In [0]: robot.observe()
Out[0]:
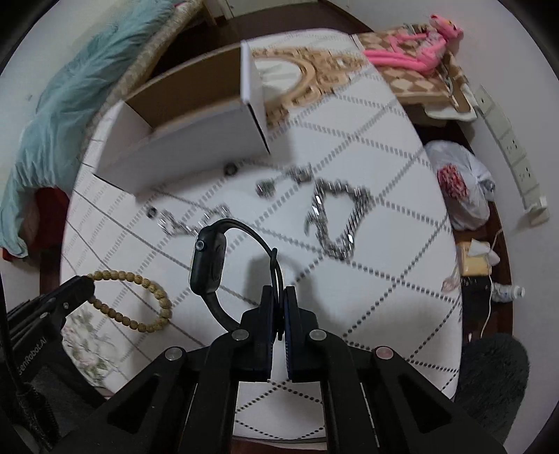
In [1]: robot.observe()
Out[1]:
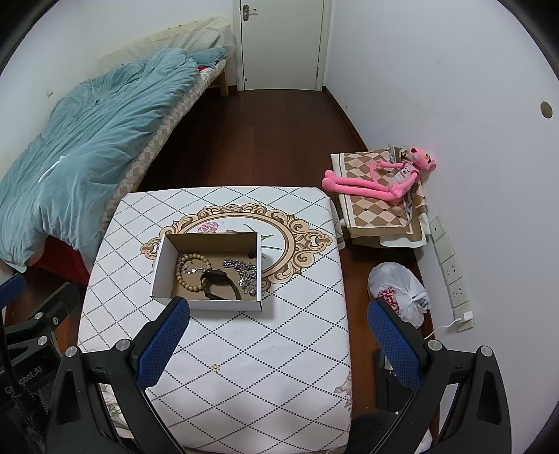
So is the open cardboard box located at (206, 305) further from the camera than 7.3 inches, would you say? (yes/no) Yes.
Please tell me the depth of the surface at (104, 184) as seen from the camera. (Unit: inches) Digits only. 17.4
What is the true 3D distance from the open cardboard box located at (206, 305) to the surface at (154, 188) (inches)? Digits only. 43.3
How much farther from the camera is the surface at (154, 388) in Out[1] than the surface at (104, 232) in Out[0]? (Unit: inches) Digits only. 1.5
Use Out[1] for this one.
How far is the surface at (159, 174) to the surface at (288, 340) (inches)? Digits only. 51.2
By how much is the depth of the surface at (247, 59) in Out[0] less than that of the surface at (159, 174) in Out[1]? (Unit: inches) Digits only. 41.5
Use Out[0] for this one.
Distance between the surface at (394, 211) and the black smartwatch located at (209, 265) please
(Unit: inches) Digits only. 5.7
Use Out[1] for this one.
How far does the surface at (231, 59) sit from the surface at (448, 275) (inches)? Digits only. 96.5
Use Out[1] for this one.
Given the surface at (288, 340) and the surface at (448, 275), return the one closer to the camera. surface at (288, 340)
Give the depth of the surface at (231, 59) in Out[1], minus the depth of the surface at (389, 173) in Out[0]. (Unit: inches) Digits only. 56.6
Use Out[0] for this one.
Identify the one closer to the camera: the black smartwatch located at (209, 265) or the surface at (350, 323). black smartwatch located at (209, 265)
